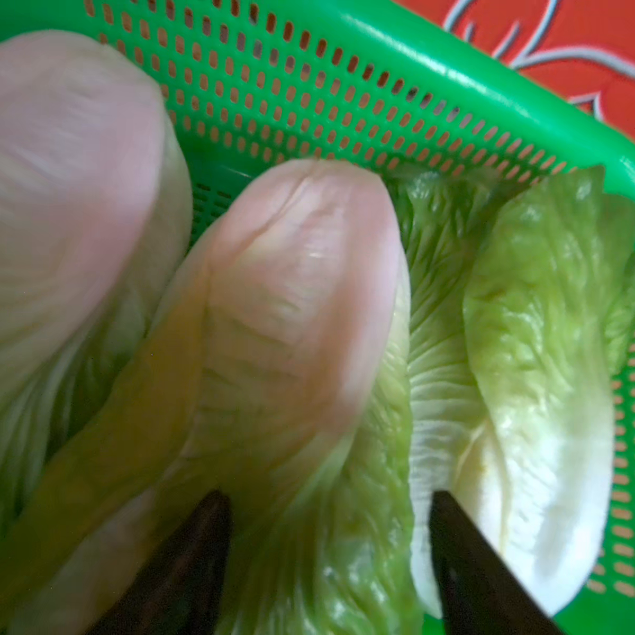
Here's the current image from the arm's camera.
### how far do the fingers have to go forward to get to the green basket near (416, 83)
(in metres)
approximately 0.119 metres

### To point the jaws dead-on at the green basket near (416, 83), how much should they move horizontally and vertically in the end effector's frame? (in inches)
right: 1.6 inches, then up: 3.9 inches

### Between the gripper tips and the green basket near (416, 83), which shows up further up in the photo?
the green basket near (416, 83)

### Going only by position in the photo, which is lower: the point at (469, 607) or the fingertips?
the point at (469, 607)

